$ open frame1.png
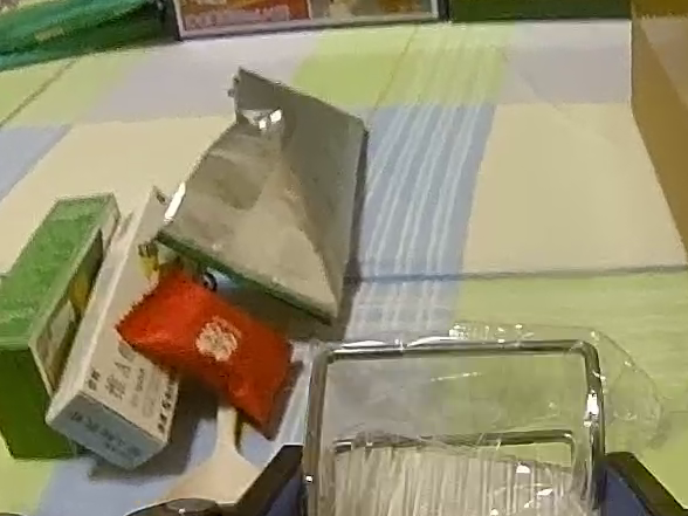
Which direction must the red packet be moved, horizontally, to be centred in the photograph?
Right.
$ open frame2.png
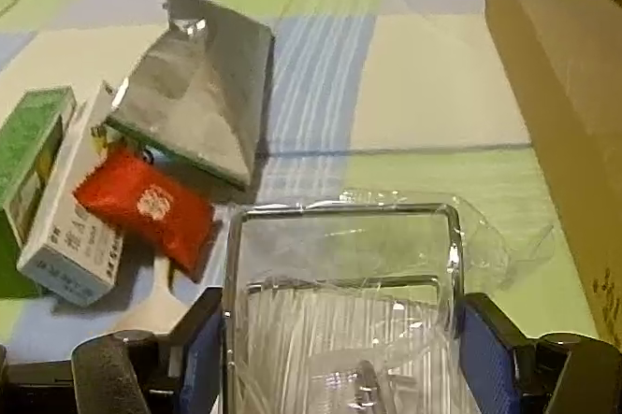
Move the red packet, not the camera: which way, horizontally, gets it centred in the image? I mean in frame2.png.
Right.
